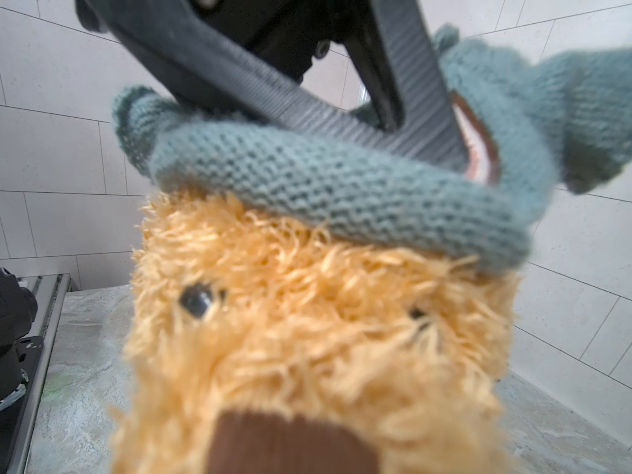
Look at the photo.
Operator: How far does the point at (418,76) lie from the point of view of this shot?
A: 0.131 m
B: 0.060 m
Robot: B
Operator: How far is the point at (571,397) located from the point at (535,307)?
A: 0.077 m
B: 0.154 m
Robot: B
Operator: Estimate the distance from the camera to the point at (196,181).
A: 0.102 m
B: 0.063 m
Robot: B
